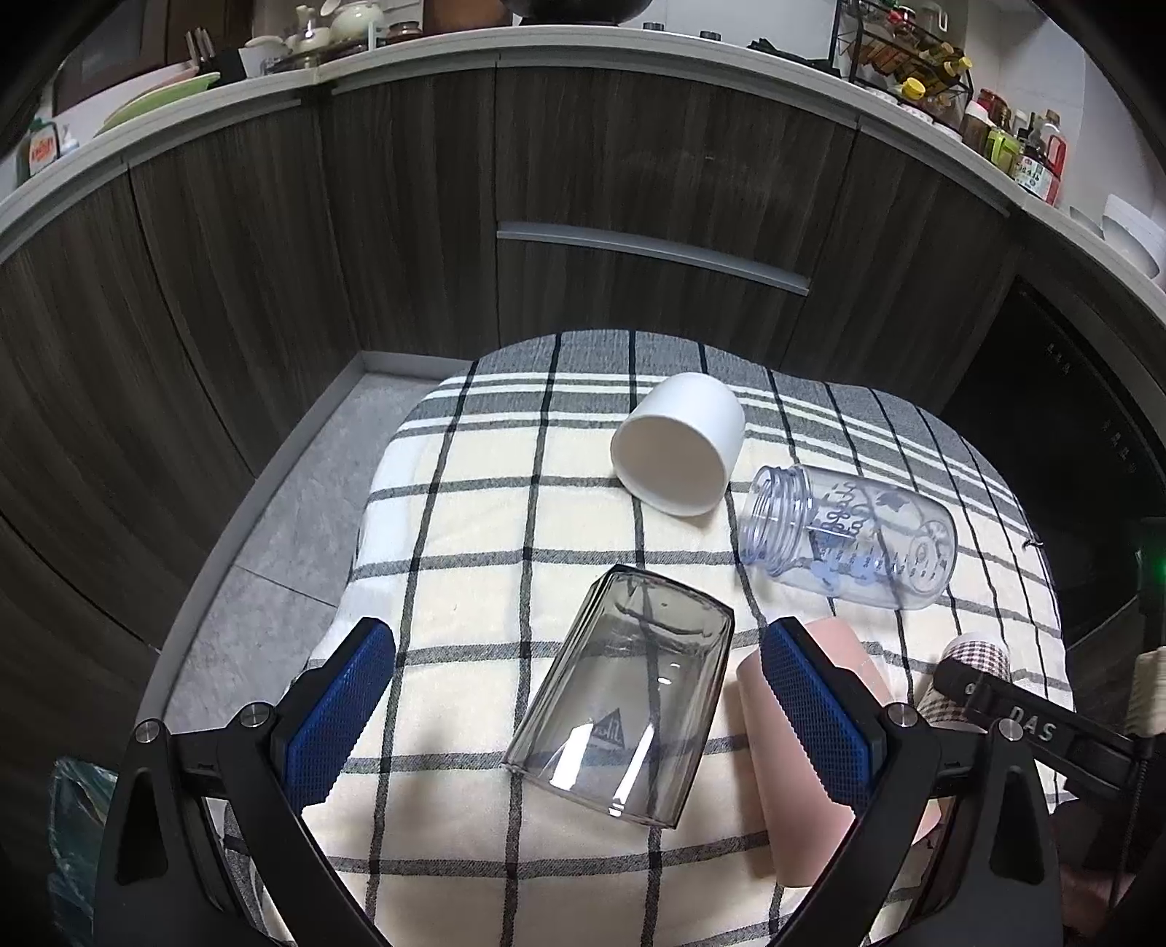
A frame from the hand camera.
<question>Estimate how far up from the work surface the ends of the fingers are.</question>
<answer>8.7 centimetres.</answer>
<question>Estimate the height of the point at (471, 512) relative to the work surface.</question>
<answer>0.0 centimetres.</answer>
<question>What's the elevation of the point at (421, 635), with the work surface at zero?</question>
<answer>0.0 centimetres.</answer>
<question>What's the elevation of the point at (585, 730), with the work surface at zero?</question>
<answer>5.1 centimetres.</answer>
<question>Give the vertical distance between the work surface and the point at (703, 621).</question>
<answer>4.9 centimetres.</answer>
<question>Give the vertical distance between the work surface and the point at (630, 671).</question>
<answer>5.0 centimetres.</answer>
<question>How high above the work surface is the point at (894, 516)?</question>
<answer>6.4 centimetres.</answer>
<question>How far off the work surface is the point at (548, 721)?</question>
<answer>5.2 centimetres.</answer>
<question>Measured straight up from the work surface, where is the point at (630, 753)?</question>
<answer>5.0 centimetres.</answer>
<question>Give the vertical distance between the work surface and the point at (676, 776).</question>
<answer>5.0 centimetres.</answer>
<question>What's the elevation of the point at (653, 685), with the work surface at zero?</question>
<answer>4.9 centimetres.</answer>
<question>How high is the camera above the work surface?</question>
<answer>21.0 centimetres.</answer>
